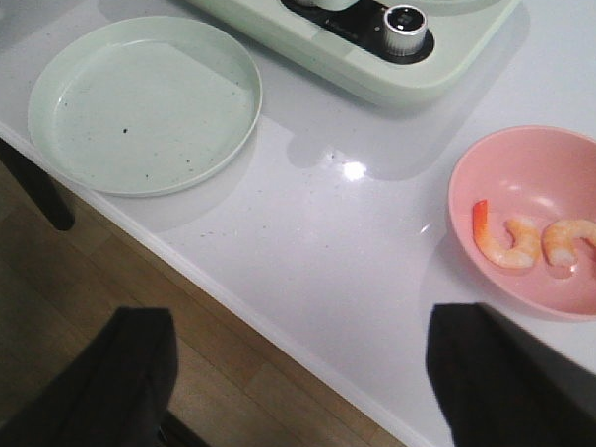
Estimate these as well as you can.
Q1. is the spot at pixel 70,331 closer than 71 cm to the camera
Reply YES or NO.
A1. NO

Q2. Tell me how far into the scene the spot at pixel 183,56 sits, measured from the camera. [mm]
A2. 427 mm

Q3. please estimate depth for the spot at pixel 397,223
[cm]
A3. 36.2 cm

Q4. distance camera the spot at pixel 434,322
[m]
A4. 0.107 m

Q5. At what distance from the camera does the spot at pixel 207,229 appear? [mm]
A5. 356 mm

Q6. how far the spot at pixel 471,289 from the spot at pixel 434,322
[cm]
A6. 25.1 cm

